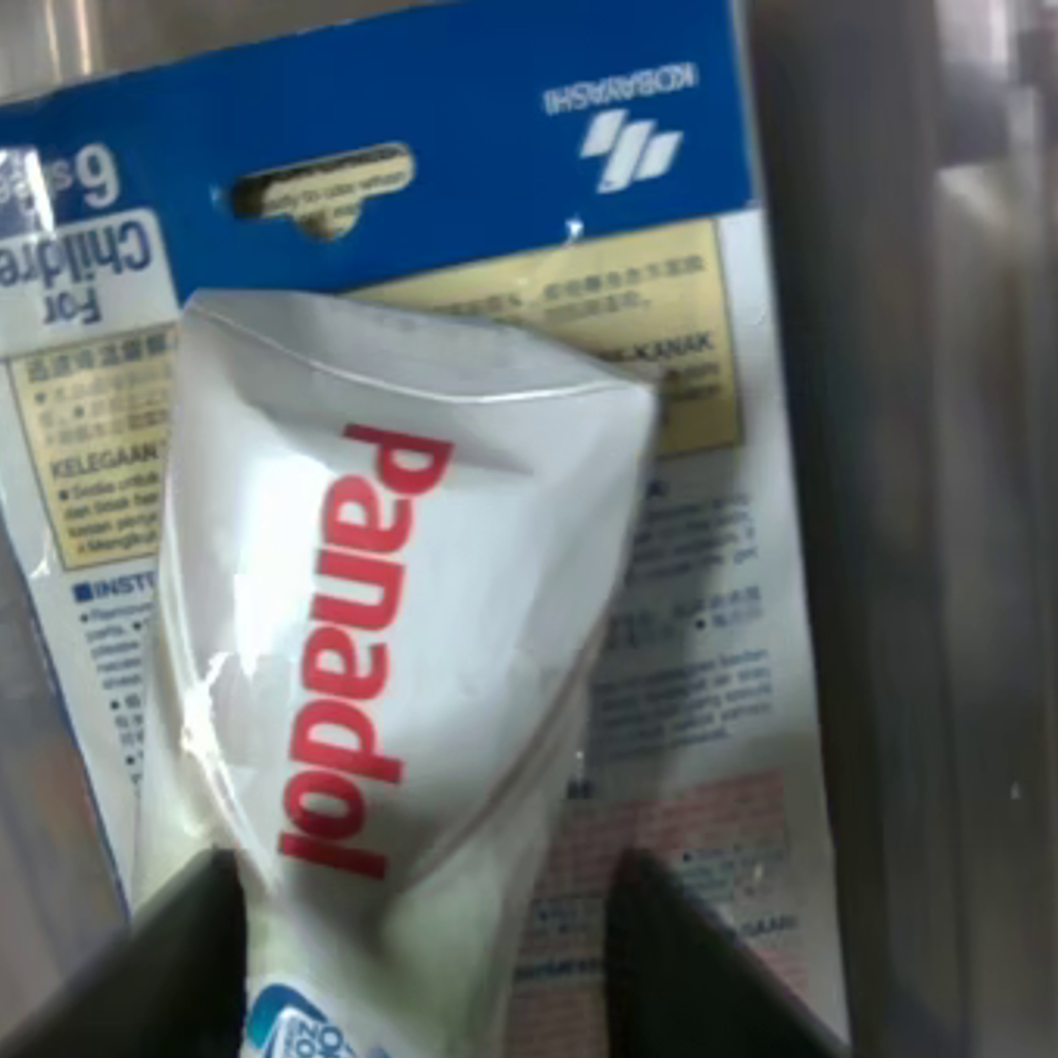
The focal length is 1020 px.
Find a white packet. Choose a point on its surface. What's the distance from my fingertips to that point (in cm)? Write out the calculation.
Where the fingertips would meet: at (422, 929), depth ≈ 9.5 cm
White packet: at (404, 488), depth ≈ 9.6 cm
Forward = object depth - fingertip depth = 9.6 - 9.5 = 0.1 cm
Right of the fingertips ≈ -0.2 cm
Down from the fingertips ≈ -4.1 cm
Total distance = √(forward² + right² + down²) = √(0.1² + (-0.2)² + (-4.1)²) = 4.1 cm
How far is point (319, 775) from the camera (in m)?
0.101
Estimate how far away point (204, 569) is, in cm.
10.2
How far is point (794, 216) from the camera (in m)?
0.148
